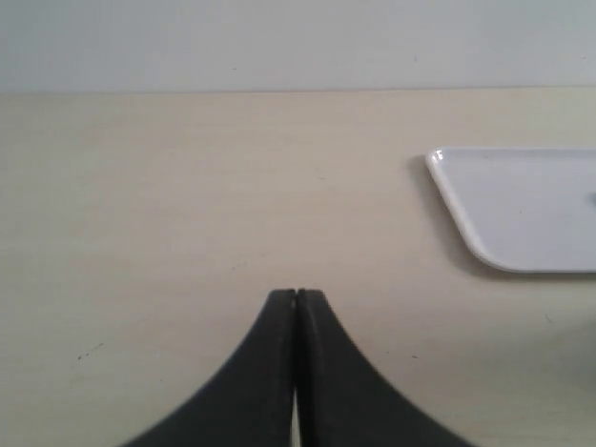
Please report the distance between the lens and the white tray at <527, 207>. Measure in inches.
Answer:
16.0 inches.
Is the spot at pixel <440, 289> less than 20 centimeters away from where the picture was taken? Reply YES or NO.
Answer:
NO.
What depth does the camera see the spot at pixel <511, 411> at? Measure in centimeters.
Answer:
26.5 centimeters.
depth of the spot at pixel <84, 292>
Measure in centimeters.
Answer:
33.7 centimeters.
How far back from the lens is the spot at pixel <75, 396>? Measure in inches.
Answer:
10.8 inches.
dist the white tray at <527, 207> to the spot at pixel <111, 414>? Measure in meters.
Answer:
0.351 meters.
